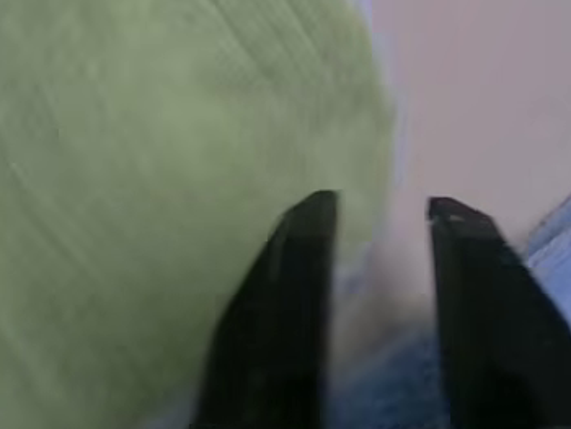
Please report the distance between the lens and point [165, 281]. I need it in millimetres. Roughly is fine. Reply in plain English.
Around 136 mm.
Estimate depth: point [279, 193]. I need it in millimetres. Roughly is fine. Reply in plain English.
Looks like 148 mm.
What distance is point [550, 69] from the camera at (millimetres)? Roughly is fine. Reply in plain English.
Close to 221 mm.
